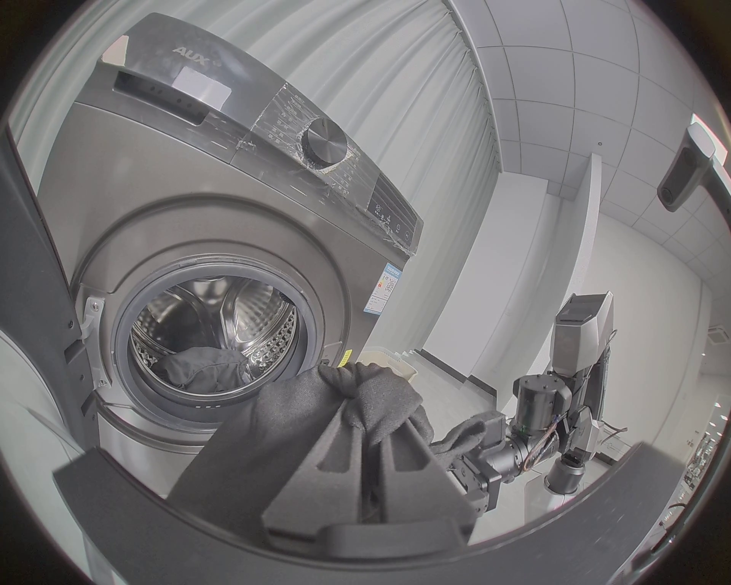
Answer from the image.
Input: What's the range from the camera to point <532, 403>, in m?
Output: 0.171
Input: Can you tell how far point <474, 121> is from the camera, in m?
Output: 1.378
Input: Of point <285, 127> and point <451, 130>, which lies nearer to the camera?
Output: point <285, 127>
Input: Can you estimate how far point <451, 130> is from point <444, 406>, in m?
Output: 2.222
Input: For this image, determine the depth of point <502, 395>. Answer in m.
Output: 1.653
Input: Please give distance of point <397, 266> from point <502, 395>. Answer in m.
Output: 2.162
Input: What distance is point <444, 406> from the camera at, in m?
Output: 1.437
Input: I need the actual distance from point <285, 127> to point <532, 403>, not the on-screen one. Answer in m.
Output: 0.422
